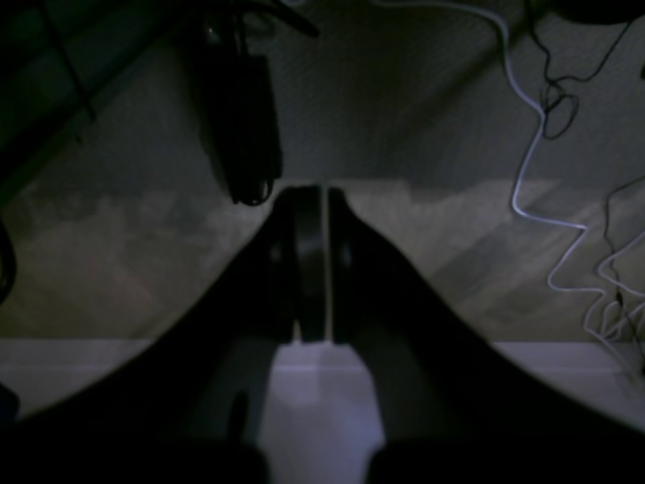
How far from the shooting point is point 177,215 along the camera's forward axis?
75.2 cm

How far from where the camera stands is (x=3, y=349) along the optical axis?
117.3cm

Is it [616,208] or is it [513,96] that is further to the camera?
[616,208]

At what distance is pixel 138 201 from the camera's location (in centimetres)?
72.5

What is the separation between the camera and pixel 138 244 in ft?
2.67

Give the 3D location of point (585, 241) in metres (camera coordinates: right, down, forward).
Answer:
(0.597, -0.001, 0.832)

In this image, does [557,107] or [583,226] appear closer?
[557,107]

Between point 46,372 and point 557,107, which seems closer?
point 557,107

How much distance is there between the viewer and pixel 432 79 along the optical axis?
551mm

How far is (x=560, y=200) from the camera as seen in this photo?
29.34 inches

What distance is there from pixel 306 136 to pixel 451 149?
252 millimetres

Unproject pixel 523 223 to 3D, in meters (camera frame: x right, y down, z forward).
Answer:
(0.420, -0.039, 0.770)

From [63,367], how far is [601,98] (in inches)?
59.90

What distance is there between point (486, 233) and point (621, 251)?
37.5cm

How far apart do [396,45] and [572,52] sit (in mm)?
266

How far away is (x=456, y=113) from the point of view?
0.59m

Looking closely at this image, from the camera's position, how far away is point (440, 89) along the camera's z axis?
1.849ft
